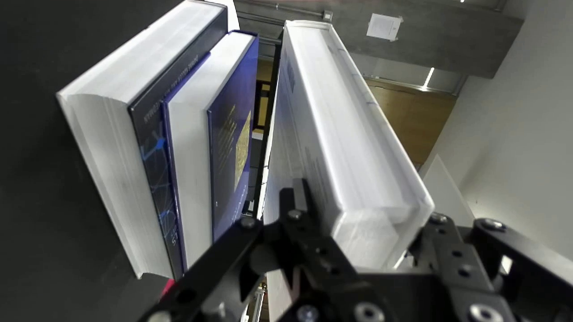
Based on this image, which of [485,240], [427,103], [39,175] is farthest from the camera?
[427,103]

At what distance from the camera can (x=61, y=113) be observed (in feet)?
0.63

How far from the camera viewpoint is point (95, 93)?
0.19m

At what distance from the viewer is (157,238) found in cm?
29.5

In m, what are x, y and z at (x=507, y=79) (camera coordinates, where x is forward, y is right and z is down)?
(3.030, 2.233, -0.804)

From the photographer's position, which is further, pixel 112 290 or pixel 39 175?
pixel 112 290

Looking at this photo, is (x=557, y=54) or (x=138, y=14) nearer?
(x=138, y=14)

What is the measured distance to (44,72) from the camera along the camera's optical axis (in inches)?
6.78

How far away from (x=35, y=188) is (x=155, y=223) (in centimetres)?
10.9

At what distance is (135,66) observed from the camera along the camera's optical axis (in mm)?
220

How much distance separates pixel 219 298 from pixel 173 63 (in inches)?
7.56

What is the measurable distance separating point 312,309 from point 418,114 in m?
4.28

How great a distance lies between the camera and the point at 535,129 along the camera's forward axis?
8.376 ft

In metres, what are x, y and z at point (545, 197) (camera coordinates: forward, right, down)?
(2.317, 1.988, 0.283)

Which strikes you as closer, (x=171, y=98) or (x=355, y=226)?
(x=355, y=226)

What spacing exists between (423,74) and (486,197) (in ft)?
5.52

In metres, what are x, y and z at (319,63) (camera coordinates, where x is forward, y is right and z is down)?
(0.198, 0.024, -0.063)

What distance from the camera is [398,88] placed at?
3.84 meters

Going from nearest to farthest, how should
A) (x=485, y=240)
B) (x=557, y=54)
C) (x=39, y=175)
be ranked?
(x=485, y=240), (x=39, y=175), (x=557, y=54)

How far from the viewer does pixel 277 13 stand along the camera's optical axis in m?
3.41

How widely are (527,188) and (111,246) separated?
121.58 inches

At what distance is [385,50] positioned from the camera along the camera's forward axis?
130.31 inches

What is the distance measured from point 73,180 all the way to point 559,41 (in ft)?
11.50
